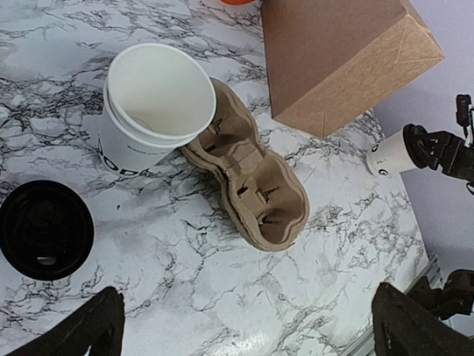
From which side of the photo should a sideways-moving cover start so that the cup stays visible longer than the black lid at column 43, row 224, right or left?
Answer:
Left
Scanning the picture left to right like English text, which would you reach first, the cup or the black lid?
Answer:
The black lid
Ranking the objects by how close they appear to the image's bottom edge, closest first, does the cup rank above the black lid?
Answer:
No
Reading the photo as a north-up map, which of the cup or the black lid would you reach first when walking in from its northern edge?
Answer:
The cup
